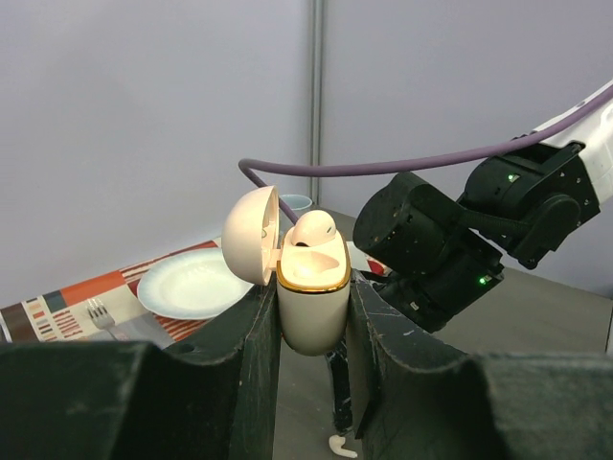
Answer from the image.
[request] Is point (584, 172) more remote from the camera than point (11, 316)? Return a boolean.
[reply] False
[request] Tell me the distance from the camera to point (63, 189). Report lengths in inches.
[reply] The camera is 23.6 inches from point (63, 189).
[request] Tell me how far into the scene point (442, 299) sits, measured from the camera. Report lengths in inches.
[reply] Estimated at 11.5 inches.
